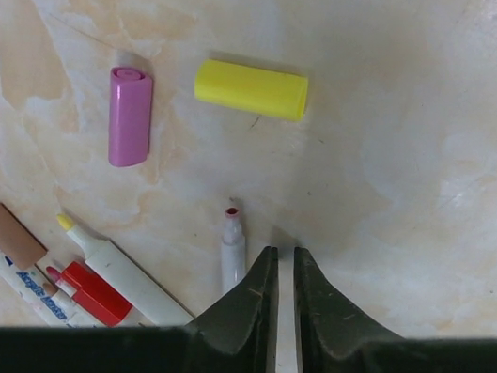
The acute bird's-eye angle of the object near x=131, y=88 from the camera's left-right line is 80 deg.
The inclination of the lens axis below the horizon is 53 deg.
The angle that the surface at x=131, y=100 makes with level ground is 47 deg.
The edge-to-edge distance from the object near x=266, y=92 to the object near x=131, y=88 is 1.8cm.
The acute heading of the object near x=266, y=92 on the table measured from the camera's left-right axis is 5 deg.
